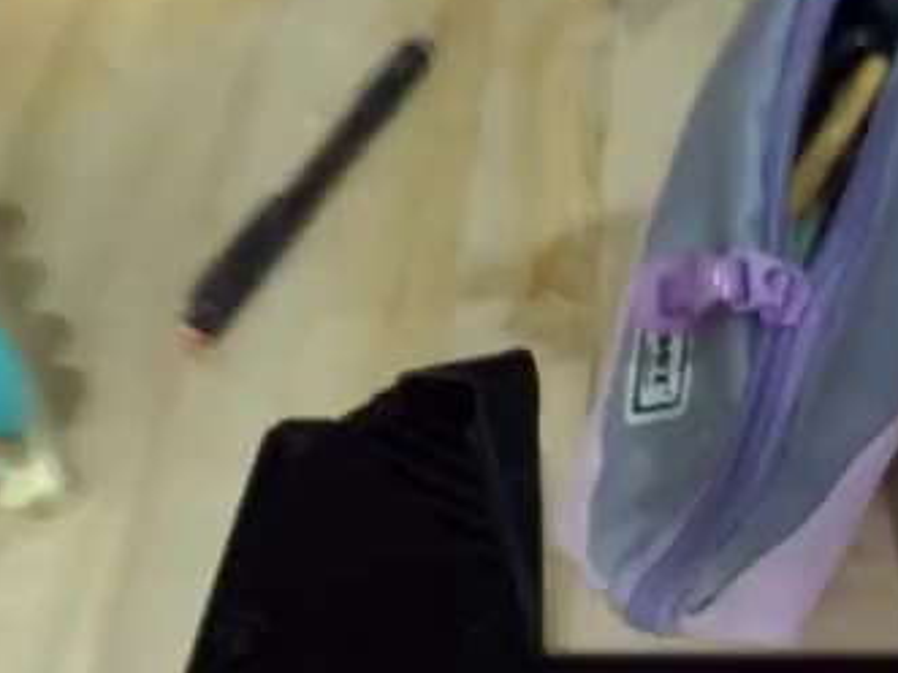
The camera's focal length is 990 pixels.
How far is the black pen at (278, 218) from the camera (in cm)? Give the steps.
Real span ≈ 13.2 cm
Endpoints: (188, 334), (421, 38)
Span in pixels = √((421 - 188)² + (334 - 38)²) = 377 px
Depth = focal length × real span / span in pixels = 990 × 13.2 / 377 = 34.7 cm
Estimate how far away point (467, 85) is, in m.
0.353
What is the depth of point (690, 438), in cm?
21.1
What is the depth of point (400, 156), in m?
0.343
